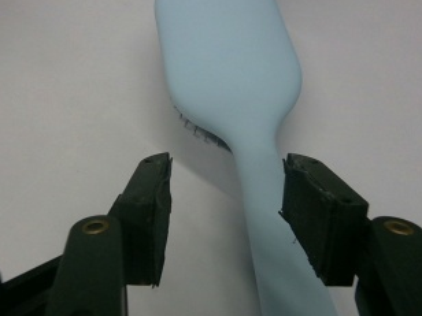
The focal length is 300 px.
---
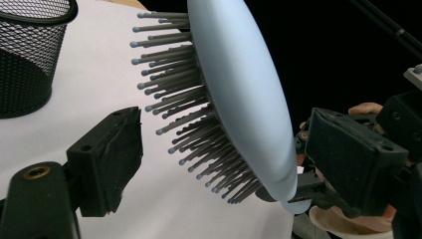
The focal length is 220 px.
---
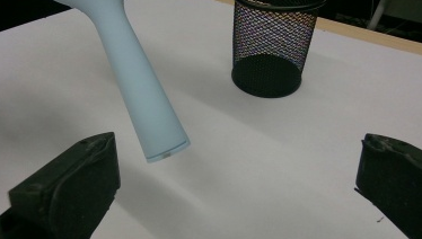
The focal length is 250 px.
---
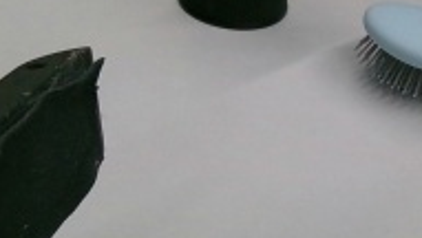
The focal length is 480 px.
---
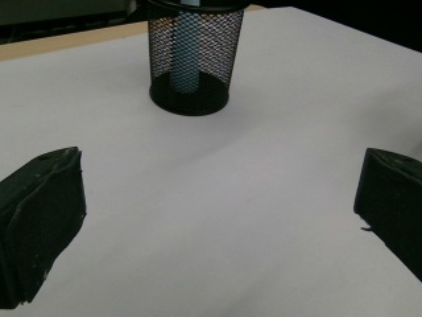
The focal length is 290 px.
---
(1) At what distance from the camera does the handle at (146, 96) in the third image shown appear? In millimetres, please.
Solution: 136 millimetres.
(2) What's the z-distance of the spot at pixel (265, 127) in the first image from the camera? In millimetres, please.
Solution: 144 millimetres.
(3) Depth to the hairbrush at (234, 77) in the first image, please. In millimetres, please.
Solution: 146 millimetres.
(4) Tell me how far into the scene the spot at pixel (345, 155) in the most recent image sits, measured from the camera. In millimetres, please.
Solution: 260 millimetres.
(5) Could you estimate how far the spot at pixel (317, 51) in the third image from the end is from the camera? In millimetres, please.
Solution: 337 millimetres.
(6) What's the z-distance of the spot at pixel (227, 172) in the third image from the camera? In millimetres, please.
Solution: 203 millimetres.
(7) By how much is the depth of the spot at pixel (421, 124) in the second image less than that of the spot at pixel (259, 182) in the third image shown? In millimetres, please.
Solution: 58 millimetres.
